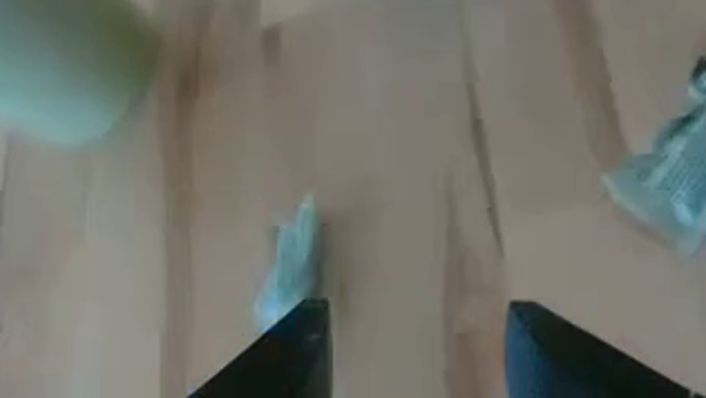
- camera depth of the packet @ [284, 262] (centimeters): 25.2
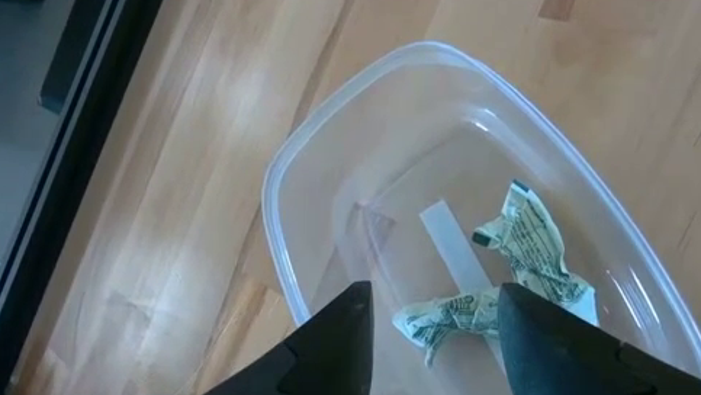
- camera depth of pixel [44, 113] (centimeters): 189.0
